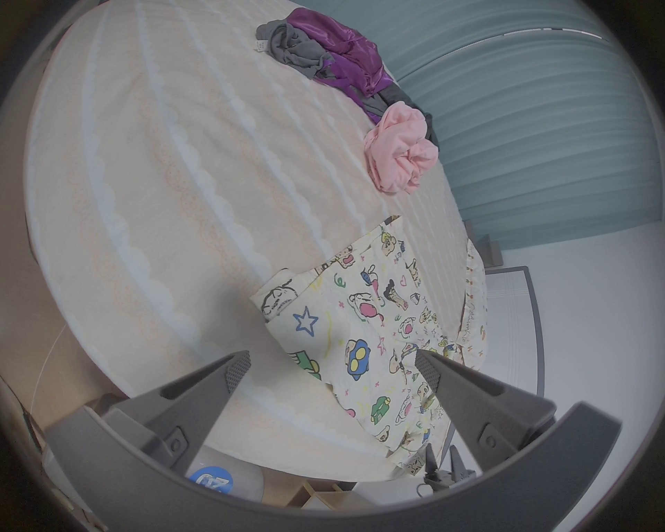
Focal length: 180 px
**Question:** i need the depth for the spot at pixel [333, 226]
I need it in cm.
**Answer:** It's 21.8 centimeters away.

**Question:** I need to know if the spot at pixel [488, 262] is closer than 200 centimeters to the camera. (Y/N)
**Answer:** Y.

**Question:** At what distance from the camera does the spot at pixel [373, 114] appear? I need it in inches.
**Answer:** Maybe 13.5 inches.

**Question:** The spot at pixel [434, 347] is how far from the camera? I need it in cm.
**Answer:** Its depth is about 39.7 centimeters.

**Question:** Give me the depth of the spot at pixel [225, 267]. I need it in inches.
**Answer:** About 5.1 inches from the camera.

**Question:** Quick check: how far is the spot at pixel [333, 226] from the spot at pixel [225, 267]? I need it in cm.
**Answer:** About 13.4 centimeters.

